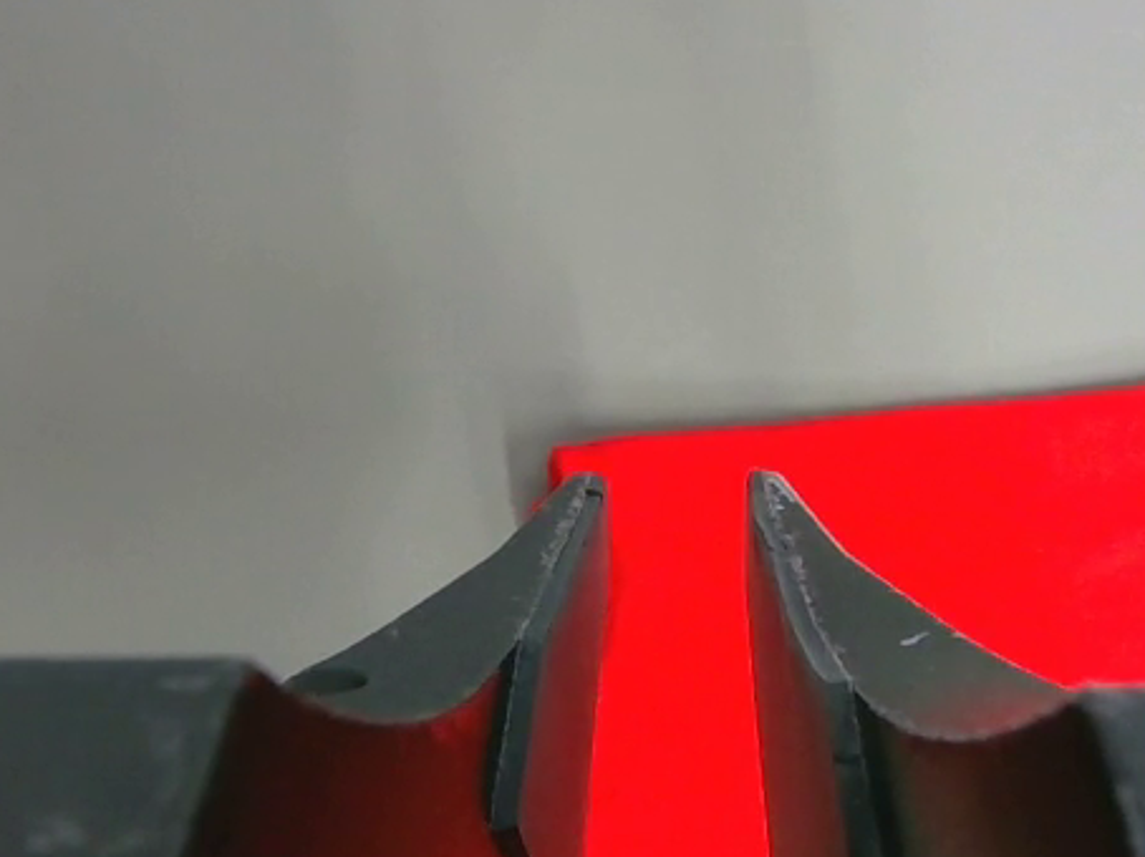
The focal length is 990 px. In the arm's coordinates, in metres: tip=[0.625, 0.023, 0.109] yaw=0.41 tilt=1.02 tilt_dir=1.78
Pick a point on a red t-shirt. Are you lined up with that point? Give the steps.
Red t-shirt: pixel (1057, 497)
Going straight down, the gripper lands at: (573, 494)
Error right in the picture: about 0.128 m
Error up in the picture: about -0.001 m
Picture right, in the arm's axes = (cos(yaw), sin(yaw)) = (cos(0.41), sin(0.41)) = (0.917, 0.399)
Picture up, in the arm's axes = (-sin(yaw), cos(yaw)) = (-0.399, 0.917)
Move = error right * picture right + error up * picture up = 0.128 * (0.917, 0.399) + (-0.001) * (-0.399, 0.917) = (0.118, 0.050) m
Goal = tip + move = (0.625, 0.023) + (0.118, 0.050) = (0.743, 0.073) m
Length of the move = sqrt(0.118^2 + 0.050^2) = 0.128 m
Lined up (within 0.02 m)? 0.128 >= 0.02, so no
